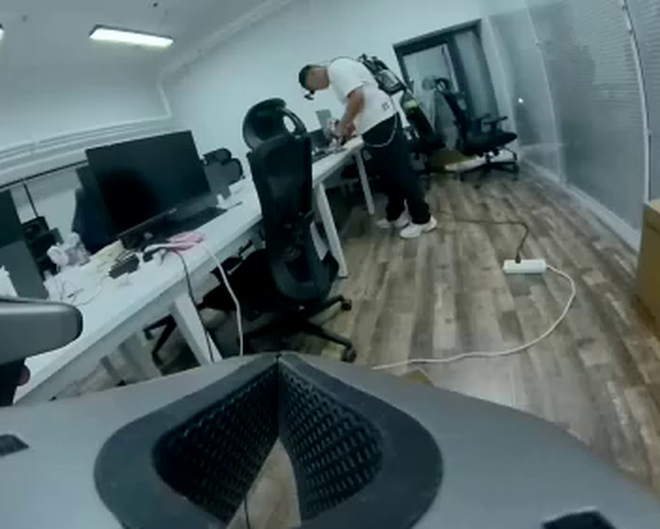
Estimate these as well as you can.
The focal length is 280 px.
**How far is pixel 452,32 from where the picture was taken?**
Somewhere near 288.2 centimetres.

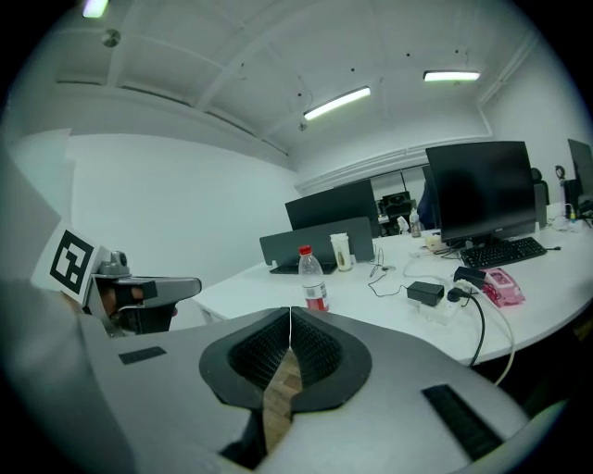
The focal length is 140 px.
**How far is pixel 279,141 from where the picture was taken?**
Somewhere near 312.8 centimetres.

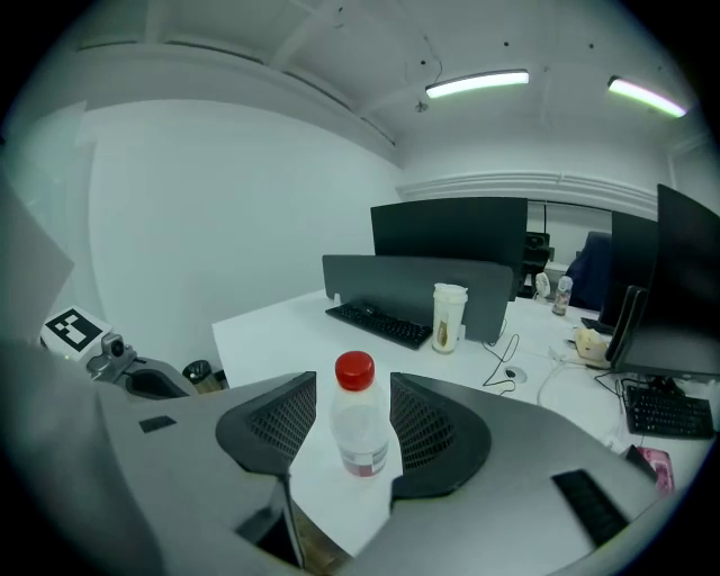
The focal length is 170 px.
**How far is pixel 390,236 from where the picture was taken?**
Somewhere near 70.6 centimetres.

